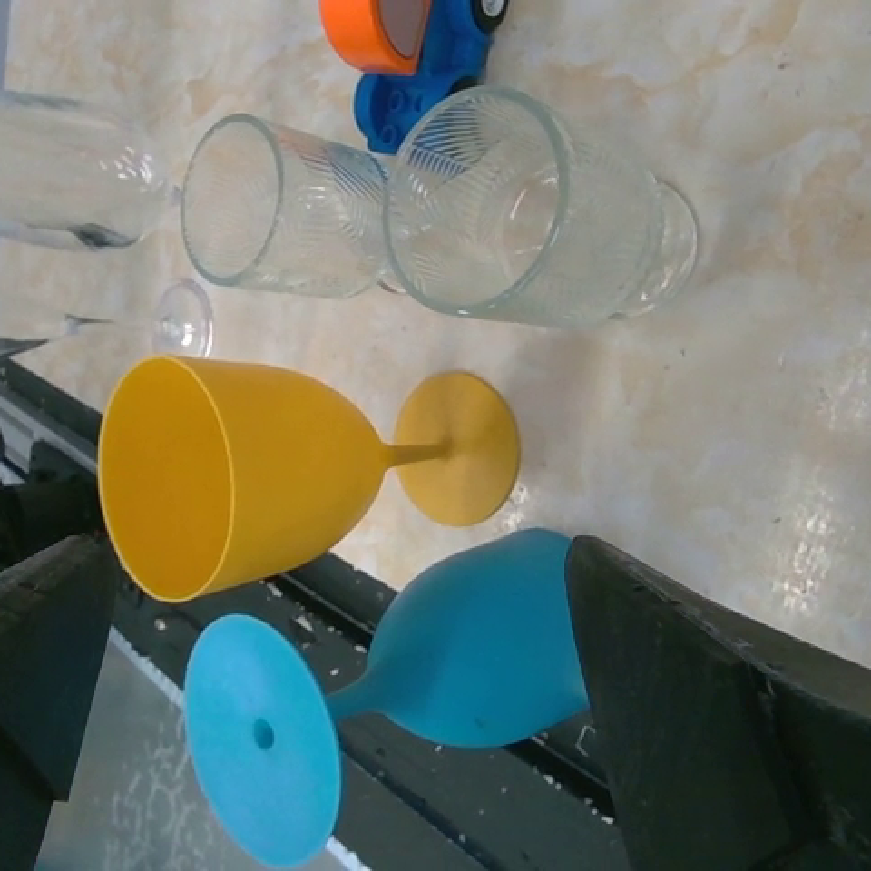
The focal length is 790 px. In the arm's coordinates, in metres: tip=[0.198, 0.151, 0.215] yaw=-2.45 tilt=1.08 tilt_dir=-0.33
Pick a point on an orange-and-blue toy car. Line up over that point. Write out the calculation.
Orange-and-blue toy car: at (414, 44)
Going straight down, the gripper lands at: (719, 489)
Gap right in the picture: about -0.109 m
Gap up in the picture: about 0.188 m
Picture right, in the arm's axes = (cos(yaw), sin(yaw)) = (cos(-2.45), sin(-2.45)) = (-0.770, -0.638)
Picture up, in the arm's axes = (-sin(yaw), cos(yaw)) = (0.638, -0.770)
Move = gap right * picture right + gap up * picture up = -0.109 * (-0.770, -0.638) + 0.188 * (0.638, -0.770) = (0.204, -0.075) m
Target = tip + move = (0.198, 0.151) + (0.204, -0.075) = (0.402, 0.076) m
Length of the move = sqrt(0.204^2 + (-0.075)^2) = 0.217 m
Lined up already (within 0.02 m)? 0.217 >= 0.02, so no
